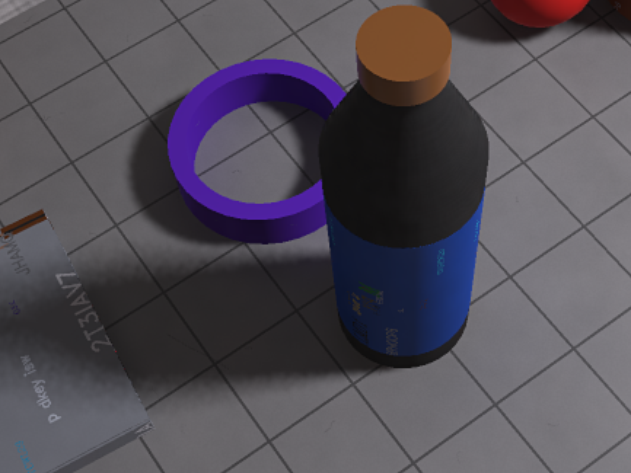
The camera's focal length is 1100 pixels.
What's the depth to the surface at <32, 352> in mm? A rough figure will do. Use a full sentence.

The estimated depth of the surface at <32, 352> from the camera is 504 mm.

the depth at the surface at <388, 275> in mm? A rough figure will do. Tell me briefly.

The surface at <388, 275> is at a depth of 419 mm.

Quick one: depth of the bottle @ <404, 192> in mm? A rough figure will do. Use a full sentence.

Seen from the camera, the bottle @ <404, 192> lies at a depth of 373 mm.

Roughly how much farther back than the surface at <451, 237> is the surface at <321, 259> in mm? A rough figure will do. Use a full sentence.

Seen from the camera, the surface at <321, 259> lies further off than the surface at <451, 237> by about 130 mm.

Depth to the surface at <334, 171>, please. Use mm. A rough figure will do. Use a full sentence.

The camera is separated from the surface at <334, 171> by 385 mm.

